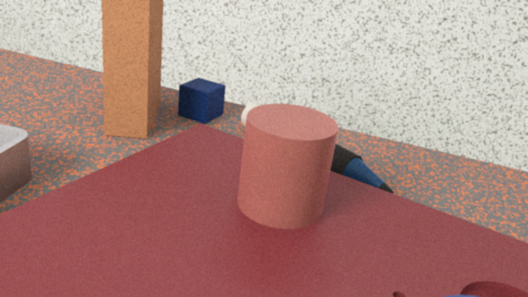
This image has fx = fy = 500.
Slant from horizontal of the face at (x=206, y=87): 1 deg
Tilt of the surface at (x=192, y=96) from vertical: 0 deg
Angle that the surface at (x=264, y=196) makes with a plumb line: 0 deg
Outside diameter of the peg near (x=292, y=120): 1.6 inches
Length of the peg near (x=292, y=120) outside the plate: 1.7 inches
